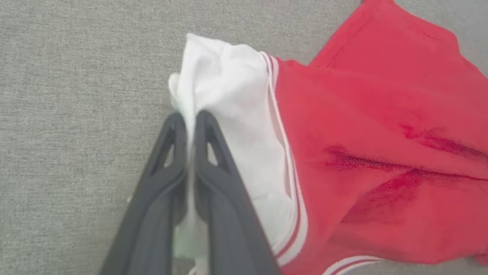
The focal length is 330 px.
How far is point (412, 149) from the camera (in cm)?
25.2
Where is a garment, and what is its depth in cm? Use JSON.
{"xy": [422, 168], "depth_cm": 25.2}
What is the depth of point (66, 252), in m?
0.182
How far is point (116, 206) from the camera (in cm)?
19.9
